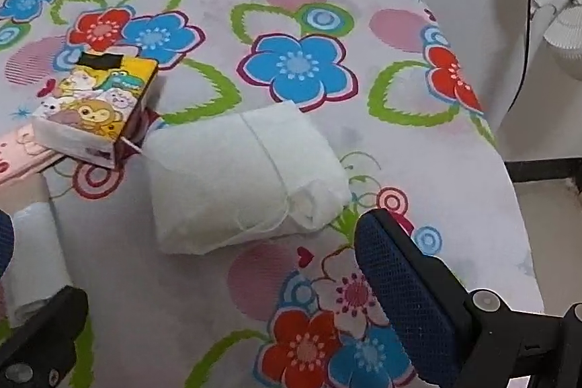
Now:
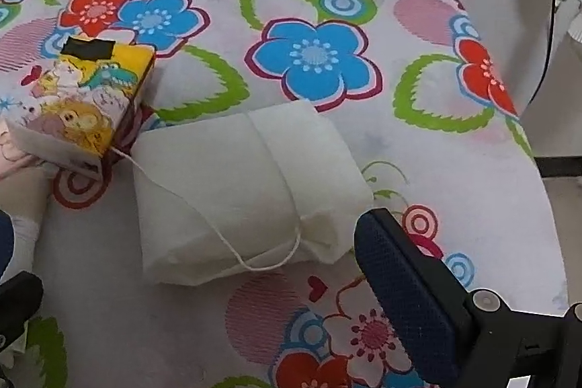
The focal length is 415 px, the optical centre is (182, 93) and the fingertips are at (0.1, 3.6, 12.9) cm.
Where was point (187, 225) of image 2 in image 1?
[192, 204]
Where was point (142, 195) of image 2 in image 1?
[153, 181]
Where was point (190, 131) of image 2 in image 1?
[191, 130]
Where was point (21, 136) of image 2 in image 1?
[43, 128]
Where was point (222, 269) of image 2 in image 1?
[224, 240]
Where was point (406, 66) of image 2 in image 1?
[379, 72]
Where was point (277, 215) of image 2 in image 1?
[269, 195]
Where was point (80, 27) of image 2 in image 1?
[88, 44]
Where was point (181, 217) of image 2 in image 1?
[187, 198]
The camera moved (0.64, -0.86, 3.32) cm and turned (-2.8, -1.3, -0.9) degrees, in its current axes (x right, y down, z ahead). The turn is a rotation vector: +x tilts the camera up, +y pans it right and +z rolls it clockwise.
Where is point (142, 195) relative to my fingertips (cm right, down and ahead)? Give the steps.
Match in image 1: (153, 181)
Lens distortion: small
Corrected for the turn = (153, 181) rotated by (2.8, 1.3, 0.9) degrees = (161, 160)
Parallax in y = 160 − 195 = -35 px
Pixels from centre = 160 − 93 = 67 px
Depth = (focal length × move down − pixels from centre × move ahead) ÷ parallax = (415 × (-0.86) − 67 × 3.32) ÷ (-35) = (-356.9 − 222.44) ÷ (-35) = -579.34 ÷ (-35) = 16.6 cm
Right of the camera = (x − centre x) × depth ÷ focal length = (142 − 182) × 16.6 ÷ 415 = -1.6 cm
Down from the camera = (y − centre y) × depth ÷ focal length = (195 − 93) × 16.6 ÷ 415 = 4.1 cm
Offset = (right, down, depth) − fingertips = (-1.6, 4.1, 16.6) − (0.1, 3.6, 12.9) = (-1.7, 0.5, 3.7) cm
Between the fingers? no
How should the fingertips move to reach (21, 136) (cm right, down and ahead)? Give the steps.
Match in image 1: (43, 128)
Lens distortion: too large to triangulate
Depth ≈ 18.5 cm
Right of the camera ≈ -7.6 cm
Down from the camera ≈ 2.0 cm
Offset = (right, down, depth) − fingertips = (-7.6, 2.0, 18.5) − (0.1, 3.6, 12.9) = (-7.7, -1.6, 5.6) cm
Between the fingers? no
